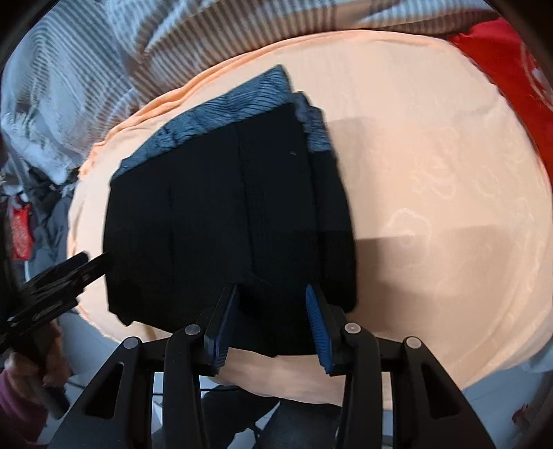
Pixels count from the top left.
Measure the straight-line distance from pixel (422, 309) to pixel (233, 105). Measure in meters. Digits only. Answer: 0.229
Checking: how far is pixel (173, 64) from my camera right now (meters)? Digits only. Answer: 0.258
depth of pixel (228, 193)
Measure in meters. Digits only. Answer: 0.138
